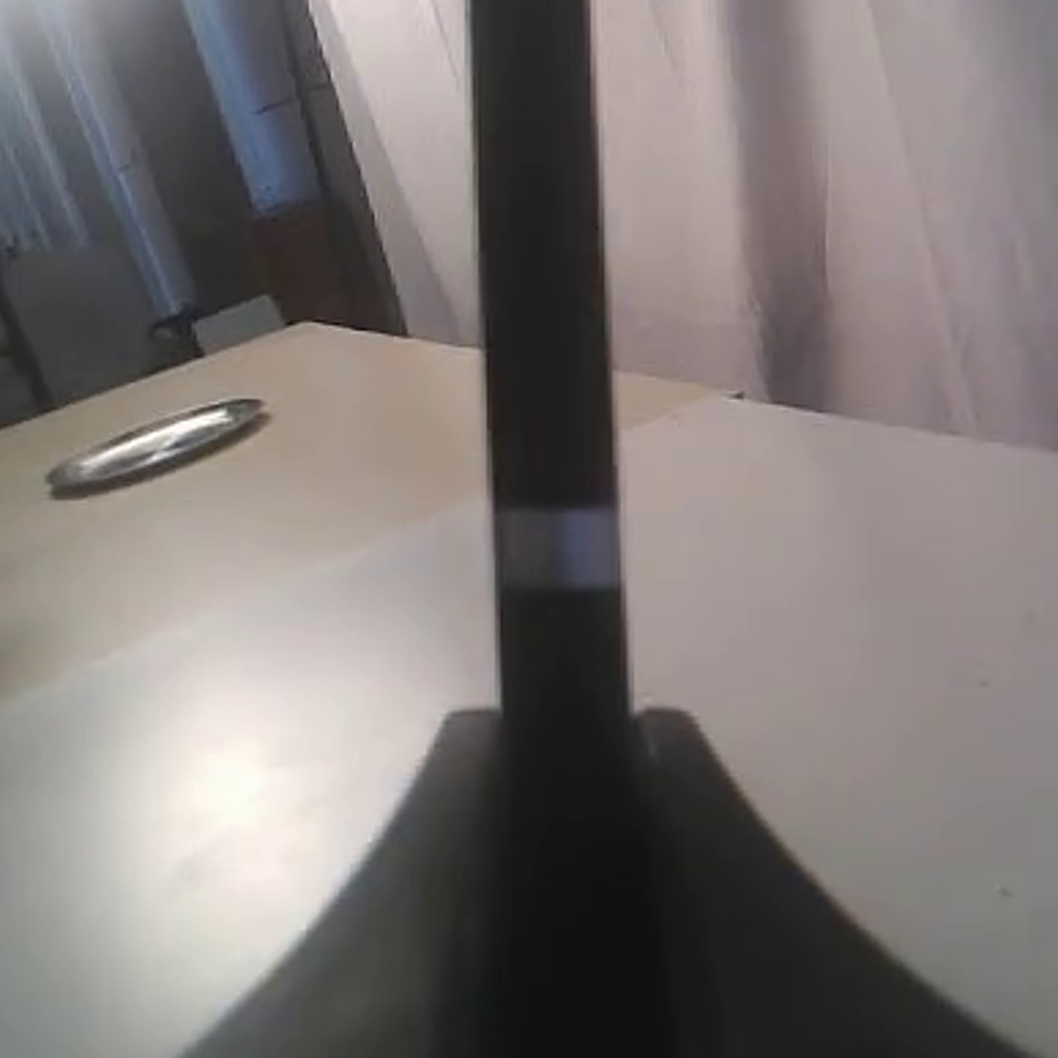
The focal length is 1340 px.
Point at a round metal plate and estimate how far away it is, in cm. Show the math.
Position in the image: (179, 438)
Edge pixels: (49, 486), (265, 407)
Size in the image = sqrt((265 - 49)**2 + (486 - 407)**2) = 230 px
Real size ~ 24.7 cm
Distance from the camera = focal length * real size / size in the image = 1340 * 24.7 / 230 = 143.9 cm
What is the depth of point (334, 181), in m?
2.179
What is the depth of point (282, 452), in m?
1.355
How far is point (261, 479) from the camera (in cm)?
126.5
